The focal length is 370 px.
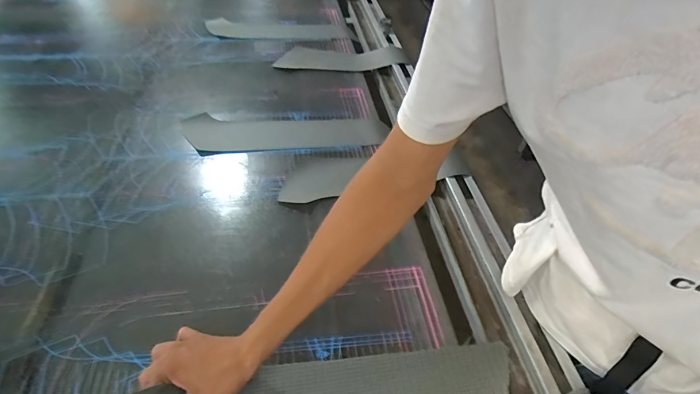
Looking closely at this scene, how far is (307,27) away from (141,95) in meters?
0.549

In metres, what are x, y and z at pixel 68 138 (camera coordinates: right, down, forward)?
(-0.546, -0.114, 0.710)

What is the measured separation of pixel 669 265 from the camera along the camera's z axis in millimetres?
261

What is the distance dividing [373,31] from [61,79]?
2.726 feet

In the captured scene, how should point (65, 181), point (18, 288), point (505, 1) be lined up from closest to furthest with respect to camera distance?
point (505, 1) < point (18, 288) < point (65, 181)

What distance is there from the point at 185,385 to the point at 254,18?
1.157 meters

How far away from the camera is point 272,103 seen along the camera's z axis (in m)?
0.834

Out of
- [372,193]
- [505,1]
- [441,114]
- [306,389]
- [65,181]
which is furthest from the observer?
[65,181]

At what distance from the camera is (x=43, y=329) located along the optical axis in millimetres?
462

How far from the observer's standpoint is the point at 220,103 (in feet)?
2.585

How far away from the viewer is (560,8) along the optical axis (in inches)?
8.83

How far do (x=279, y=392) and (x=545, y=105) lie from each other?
15.93 inches

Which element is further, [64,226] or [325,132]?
[325,132]

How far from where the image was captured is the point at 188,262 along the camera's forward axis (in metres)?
0.540

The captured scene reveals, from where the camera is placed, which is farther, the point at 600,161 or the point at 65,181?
the point at 65,181

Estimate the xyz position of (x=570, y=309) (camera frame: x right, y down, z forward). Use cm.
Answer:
(25.5, 13.0, 42.4)

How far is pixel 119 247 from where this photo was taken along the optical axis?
0.549m

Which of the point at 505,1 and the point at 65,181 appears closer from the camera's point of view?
the point at 505,1

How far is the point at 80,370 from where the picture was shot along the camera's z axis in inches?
17.19

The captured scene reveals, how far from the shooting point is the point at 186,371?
37.9 centimetres

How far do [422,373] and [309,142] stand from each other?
47.1 centimetres

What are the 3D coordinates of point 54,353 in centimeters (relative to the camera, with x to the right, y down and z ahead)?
(-36.1, 19.1, 44.8)
